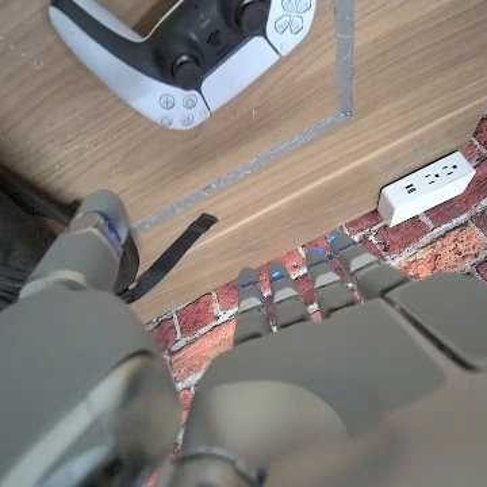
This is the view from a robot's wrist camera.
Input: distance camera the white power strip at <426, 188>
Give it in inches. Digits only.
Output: 20.0
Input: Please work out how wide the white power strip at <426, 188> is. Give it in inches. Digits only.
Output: 2.8
